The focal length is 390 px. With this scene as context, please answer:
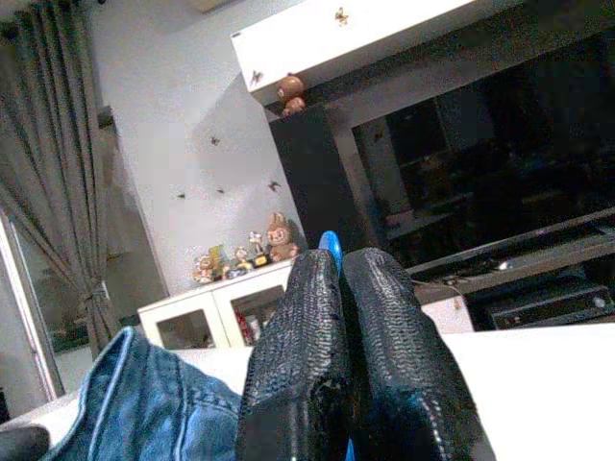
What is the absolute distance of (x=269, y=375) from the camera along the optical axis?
6.0cm

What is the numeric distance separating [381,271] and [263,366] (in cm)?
3.4

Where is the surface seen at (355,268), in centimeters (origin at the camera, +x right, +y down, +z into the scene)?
(1.1, 1.0, 8.8)

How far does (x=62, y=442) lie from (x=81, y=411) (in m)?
0.01

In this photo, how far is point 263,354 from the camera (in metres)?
0.06

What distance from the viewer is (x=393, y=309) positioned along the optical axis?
69 millimetres

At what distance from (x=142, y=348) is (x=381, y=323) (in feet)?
0.56

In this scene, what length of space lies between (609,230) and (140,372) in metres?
1.69

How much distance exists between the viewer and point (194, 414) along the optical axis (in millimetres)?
185

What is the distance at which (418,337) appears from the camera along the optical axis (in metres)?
0.06

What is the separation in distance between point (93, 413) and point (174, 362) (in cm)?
4.5

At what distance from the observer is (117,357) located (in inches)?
7.56

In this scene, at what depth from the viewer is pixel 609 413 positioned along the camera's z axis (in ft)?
1.20

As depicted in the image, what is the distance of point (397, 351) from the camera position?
6.0 centimetres

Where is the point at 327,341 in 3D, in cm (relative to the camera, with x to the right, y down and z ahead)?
(0.3, 1.8, 6.2)

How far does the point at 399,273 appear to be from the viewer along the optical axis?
0.09 metres

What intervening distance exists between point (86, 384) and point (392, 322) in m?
0.17

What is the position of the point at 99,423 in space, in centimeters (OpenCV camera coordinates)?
(-8.6, 8.1, 15.9)
